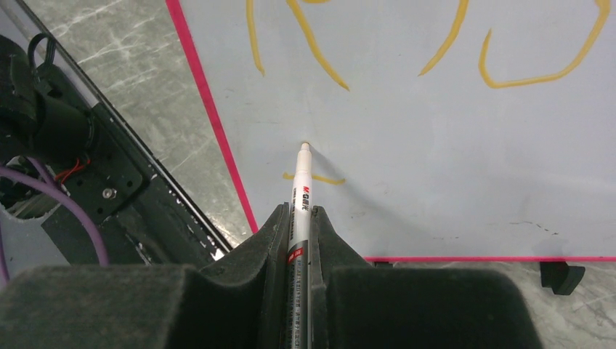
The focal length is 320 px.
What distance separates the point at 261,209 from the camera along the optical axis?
233mm

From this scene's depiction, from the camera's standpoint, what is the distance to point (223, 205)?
1.052 feet

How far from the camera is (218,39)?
0.15 m

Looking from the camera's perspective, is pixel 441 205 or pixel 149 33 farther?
pixel 149 33

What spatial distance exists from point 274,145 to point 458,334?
6.59 inches

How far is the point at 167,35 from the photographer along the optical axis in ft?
1.20

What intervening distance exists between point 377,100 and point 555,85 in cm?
8.6

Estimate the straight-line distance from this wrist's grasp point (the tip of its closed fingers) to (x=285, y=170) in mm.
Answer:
59

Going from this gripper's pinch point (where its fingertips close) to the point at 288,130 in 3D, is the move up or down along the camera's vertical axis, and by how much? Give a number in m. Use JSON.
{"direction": "up", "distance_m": 0.043}

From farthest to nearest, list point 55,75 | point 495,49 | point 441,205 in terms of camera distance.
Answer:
point 55,75 > point 441,205 > point 495,49

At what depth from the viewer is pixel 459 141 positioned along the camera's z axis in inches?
7.09

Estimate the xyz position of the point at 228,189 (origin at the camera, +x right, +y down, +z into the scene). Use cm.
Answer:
(-8.7, 1.7, 32.3)

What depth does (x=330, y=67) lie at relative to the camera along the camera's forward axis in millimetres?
155

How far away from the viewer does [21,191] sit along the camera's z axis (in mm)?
337

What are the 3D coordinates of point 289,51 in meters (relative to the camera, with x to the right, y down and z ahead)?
(-0.012, -0.058, 0.151)

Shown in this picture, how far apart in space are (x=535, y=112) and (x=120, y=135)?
37.5 cm

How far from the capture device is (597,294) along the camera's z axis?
27.4 cm

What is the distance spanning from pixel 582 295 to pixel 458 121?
0.23m

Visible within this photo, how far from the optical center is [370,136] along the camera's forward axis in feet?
0.60

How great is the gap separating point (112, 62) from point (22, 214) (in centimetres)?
19.1

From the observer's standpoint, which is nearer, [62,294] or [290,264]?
[62,294]

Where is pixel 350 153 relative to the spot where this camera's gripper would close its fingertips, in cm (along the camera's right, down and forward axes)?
(2.8, -3.0, 4.2)

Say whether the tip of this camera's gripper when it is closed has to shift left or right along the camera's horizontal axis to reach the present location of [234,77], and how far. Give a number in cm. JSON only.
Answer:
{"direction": "left", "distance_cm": 3.5}

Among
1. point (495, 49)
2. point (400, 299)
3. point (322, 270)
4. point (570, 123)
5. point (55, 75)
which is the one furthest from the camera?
point (55, 75)

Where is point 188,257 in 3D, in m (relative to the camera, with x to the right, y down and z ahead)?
(-0.124, 0.083, 0.312)

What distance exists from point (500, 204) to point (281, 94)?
167mm

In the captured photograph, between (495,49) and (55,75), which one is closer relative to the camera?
(495,49)
